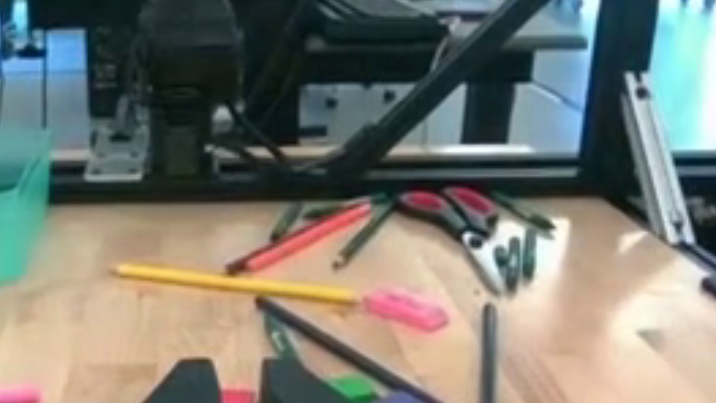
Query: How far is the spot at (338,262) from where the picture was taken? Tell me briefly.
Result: 63.7 centimetres.
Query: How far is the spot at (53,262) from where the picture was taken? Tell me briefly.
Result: 61.0 centimetres.
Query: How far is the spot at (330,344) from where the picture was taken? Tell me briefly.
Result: 51.2 centimetres.
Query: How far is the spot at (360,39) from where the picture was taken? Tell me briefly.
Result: 120.5 centimetres.
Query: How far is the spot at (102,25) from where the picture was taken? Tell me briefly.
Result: 120.2 centimetres.
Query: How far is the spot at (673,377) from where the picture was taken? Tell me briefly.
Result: 51.4 centimetres.
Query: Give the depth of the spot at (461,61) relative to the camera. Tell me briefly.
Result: About 76.9 centimetres.
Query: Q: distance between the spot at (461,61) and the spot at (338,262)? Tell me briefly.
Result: About 22.7 centimetres apart.
